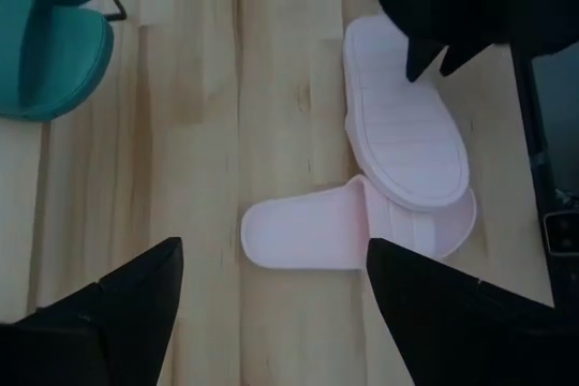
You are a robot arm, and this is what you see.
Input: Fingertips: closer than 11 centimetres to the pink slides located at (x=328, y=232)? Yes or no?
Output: no
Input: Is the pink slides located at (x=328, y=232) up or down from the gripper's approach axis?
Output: down
